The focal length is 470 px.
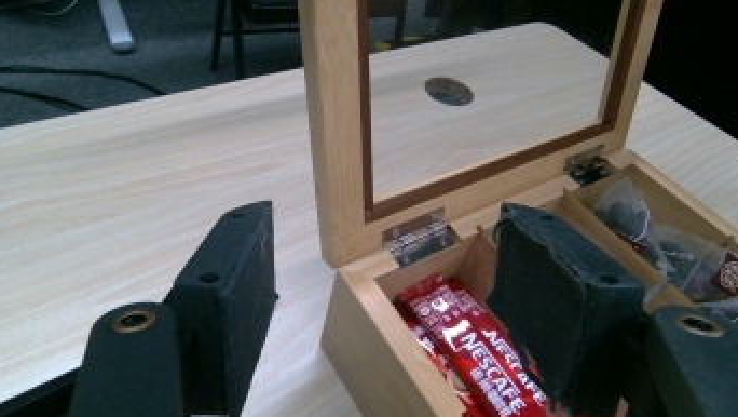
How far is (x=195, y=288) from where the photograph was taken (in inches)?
2.78

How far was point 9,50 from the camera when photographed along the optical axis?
1.385m

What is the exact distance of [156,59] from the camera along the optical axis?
1.489 m

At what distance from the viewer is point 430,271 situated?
0.243 m

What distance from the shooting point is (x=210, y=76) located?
1.480 meters

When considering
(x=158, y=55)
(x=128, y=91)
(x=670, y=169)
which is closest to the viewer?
(x=670, y=169)

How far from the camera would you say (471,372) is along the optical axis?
8.26 inches

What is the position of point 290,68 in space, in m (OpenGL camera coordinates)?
(-0.271, 0.479, -1.599)

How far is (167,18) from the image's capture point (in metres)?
1.676

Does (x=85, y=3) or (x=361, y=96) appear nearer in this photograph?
(x=361, y=96)

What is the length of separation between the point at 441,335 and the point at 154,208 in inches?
8.11

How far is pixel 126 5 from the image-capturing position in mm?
1689

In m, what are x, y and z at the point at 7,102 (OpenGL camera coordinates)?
(-0.990, 0.290, -1.232)

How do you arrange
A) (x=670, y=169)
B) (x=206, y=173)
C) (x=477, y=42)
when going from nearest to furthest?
(x=477, y=42)
(x=206, y=173)
(x=670, y=169)

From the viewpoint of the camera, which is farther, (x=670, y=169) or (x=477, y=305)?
(x=670, y=169)

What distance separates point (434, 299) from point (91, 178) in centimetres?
24.8

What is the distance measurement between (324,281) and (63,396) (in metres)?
0.234

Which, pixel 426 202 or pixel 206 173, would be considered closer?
pixel 426 202

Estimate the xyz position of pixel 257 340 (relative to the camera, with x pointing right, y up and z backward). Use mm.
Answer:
(-21, -25, -88)

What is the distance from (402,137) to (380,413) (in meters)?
0.129

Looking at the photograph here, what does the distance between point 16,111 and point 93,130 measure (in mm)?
1163

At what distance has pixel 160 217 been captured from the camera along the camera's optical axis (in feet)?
0.995

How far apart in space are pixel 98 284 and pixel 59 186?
89 millimetres
